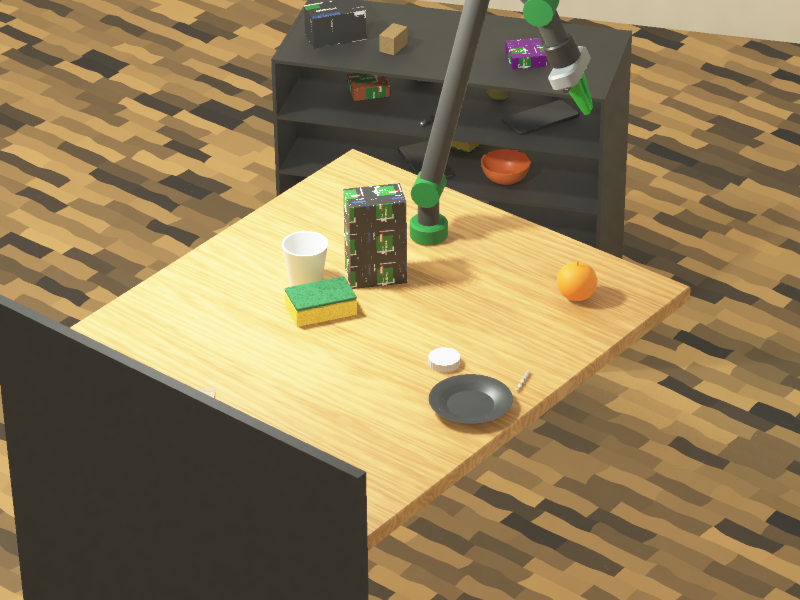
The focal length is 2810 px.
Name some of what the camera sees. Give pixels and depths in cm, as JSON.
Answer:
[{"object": "cup", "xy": [305, 257], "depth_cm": 490.0}, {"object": "sponge", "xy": [320, 301], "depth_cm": 485.9}]

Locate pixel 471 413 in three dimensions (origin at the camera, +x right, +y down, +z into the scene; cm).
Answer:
(11.8, 18.8, 464.2)

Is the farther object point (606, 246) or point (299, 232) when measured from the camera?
point (606, 246)

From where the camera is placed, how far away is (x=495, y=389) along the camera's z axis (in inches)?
184.50

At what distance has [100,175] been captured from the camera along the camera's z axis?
7.019 meters

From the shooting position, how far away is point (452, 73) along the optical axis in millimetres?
4881

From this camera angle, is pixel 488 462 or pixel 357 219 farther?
pixel 488 462

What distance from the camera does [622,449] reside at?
6054 mm

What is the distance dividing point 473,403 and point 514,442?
142.5cm

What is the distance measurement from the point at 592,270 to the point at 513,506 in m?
1.105

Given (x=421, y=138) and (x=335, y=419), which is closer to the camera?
(x=335, y=419)

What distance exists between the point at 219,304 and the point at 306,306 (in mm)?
174

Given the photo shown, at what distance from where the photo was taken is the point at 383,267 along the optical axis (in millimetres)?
4948

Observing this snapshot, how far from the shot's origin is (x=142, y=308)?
16.130 ft

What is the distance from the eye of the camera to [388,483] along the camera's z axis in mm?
4493

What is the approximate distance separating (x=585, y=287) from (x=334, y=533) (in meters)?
0.768

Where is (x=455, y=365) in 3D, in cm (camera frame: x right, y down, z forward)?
(9.4, 11.1, 474.8)

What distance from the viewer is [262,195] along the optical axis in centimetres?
693.4
